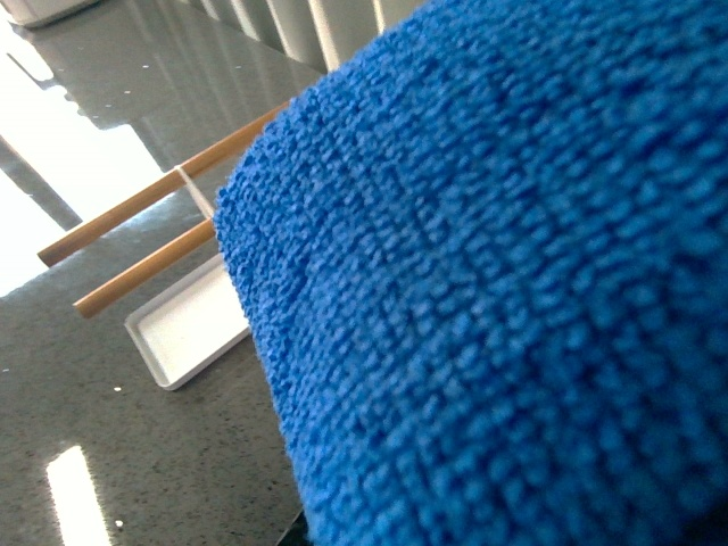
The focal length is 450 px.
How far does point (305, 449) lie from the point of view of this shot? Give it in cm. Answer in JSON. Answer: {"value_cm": 6.0}
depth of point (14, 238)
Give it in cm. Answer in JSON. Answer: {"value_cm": 55.8}
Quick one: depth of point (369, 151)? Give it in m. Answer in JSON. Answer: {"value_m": 0.074}
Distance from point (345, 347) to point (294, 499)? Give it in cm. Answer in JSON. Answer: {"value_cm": 28.6}
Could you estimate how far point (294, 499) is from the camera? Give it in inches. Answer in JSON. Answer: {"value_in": 12.1}
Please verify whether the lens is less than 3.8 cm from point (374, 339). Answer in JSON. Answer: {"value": false}
